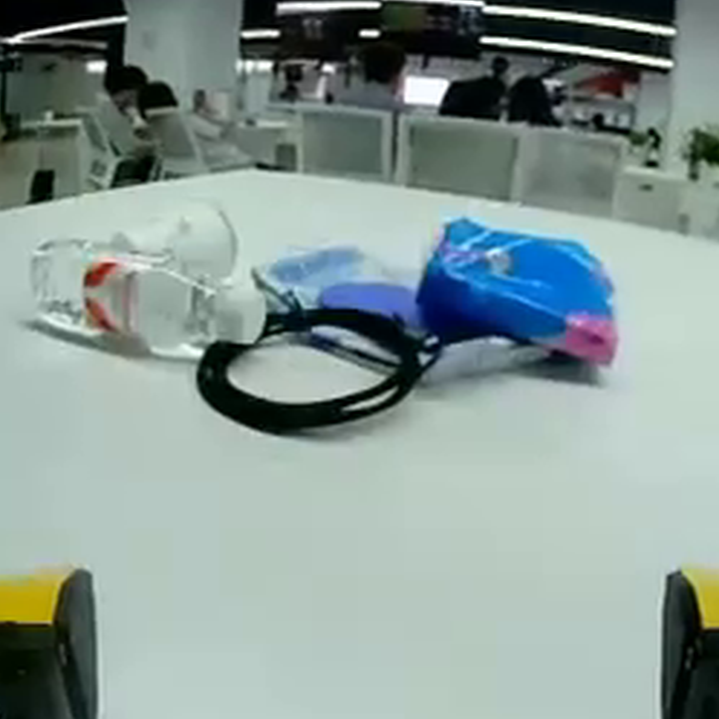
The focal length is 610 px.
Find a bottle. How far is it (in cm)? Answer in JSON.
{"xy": [96, 290], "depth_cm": 36.2}
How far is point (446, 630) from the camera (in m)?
0.179
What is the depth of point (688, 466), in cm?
28.0
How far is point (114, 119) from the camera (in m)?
3.236
